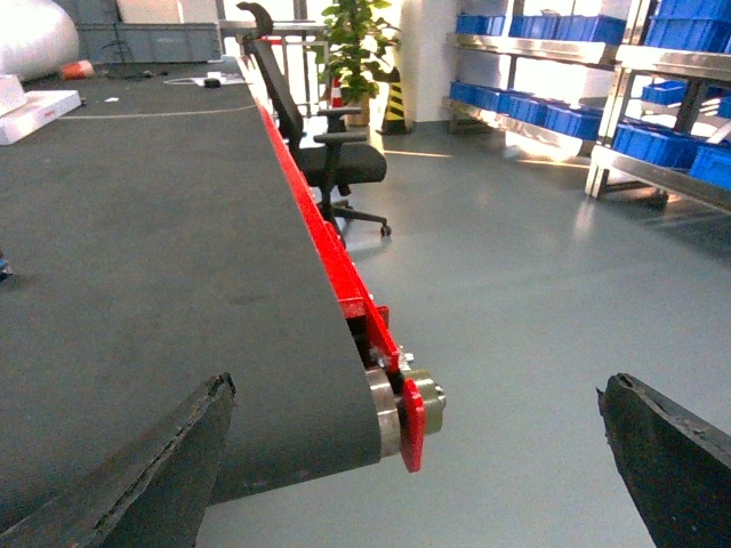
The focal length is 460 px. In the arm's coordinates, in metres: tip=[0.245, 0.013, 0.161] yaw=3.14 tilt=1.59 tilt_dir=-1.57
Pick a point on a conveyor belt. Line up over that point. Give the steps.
Conveyor belt: at (406, 417)
Where the gripper would land: below the image
Error right in the image ≈ 0.018 m
Error up in the image ≈ 0.232 m
Image right, in the arm's axes = (cos(yaw), sin(yaw)) = (cos(3.14), sin(3.14)) = (-1.000, 0.002)
Image up, in the arm's axes = (-sin(yaw), cos(yaw)) = (-0.002, -1.000)
Move = error right × image right + error up × image up = 0.018 × (-1.000, 0.002) + 0.232 × (-0.002, -1.000) = (-0.018, -0.232) m
Goal = tip + move = (0.245, 0.013) + (-0.018, -0.232) = (0.227, -0.219) m
Length of the move = √((-0.018)² + (-0.232)²) = 0.233 m
Lined up already (within 0.02 m)? 0.233 ≥ 0.02, so no
